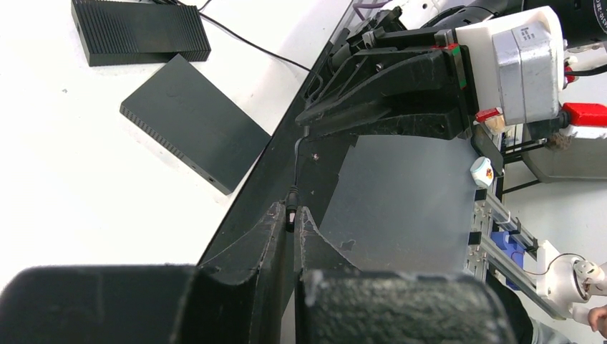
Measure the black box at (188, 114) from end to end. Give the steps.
True size ≈ 15.5 cm
Opposite edges: (146, 81), (251, 163)
Size in pixels = √((251 − 146)² + (163 − 81)²) = 133 px
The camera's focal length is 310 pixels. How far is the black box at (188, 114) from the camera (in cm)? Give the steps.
Distance = focal length × true size / size in pixels = 310 × 15.5 / 133 = 36.1 cm
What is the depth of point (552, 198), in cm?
215.3
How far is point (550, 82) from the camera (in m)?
0.147
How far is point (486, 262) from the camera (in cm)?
71.3
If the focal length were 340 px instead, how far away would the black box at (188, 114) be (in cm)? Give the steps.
Distance = focal length × true size / size in pixels = 340 × 15.5 / 133 = 39.6 cm
